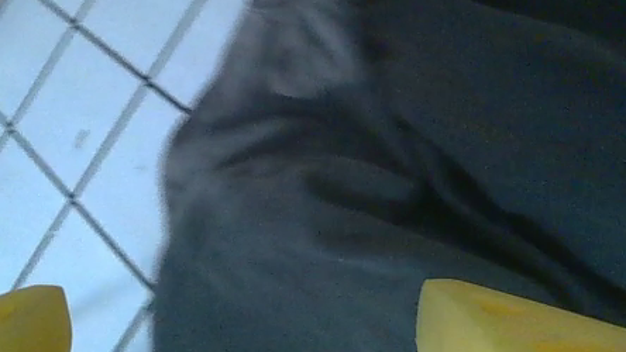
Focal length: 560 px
Find the left/right offset of the t-shirt at (415, 186) relative to the tips of the gripper. Tell me briefly.

Maybe 70 mm to the right.

Along the approach axis only, how far from the fingertips to the t-shirt at (415, 186)? Tell me briefly.

Roughly 113 mm ahead of the tips.

